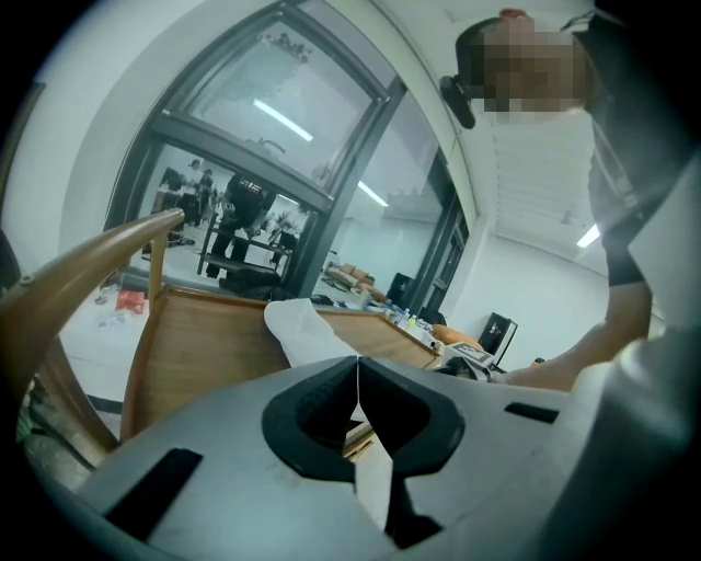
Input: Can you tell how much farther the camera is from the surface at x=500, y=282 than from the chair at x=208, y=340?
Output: 2.52 meters
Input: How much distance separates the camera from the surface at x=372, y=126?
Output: 0.75 meters
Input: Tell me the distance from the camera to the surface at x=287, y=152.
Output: 0.61 meters
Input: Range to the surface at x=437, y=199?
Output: 1.89 meters
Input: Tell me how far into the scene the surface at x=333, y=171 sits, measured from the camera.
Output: 0.77 meters
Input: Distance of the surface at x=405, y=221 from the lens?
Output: 1.65 meters
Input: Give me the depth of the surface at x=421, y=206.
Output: 1.72 meters
